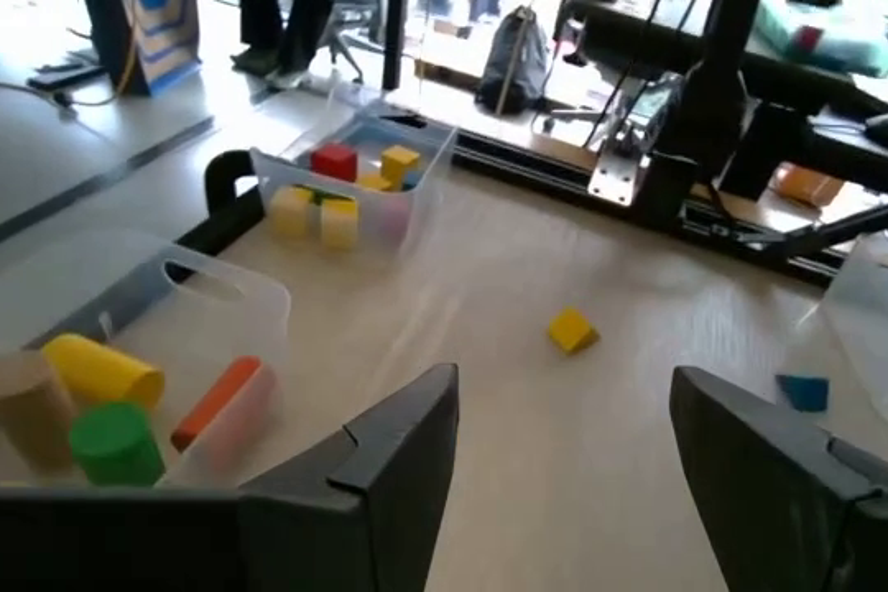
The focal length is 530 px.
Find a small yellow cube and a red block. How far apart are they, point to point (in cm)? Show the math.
Small yellow cube: pixel (573, 334), depth ≈ 43.8 cm
Red block: pixel (334, 161), depth ≈ 47.0 cm
Gap across the image ≈ 25.6 cm
Depth gap = 47.0 - 43.8 = 3.2 cm
Straight-line distance = √(gap across the image² + depth gap²) = √(25.6² + 3.2²) = 25.8 cm
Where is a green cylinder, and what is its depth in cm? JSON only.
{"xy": [112, 444], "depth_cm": 23.8}
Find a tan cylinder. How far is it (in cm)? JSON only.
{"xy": [13, 403], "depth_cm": 24.9}
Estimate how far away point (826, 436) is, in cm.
7.4
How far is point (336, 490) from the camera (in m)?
0.06
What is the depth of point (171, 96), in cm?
236.7
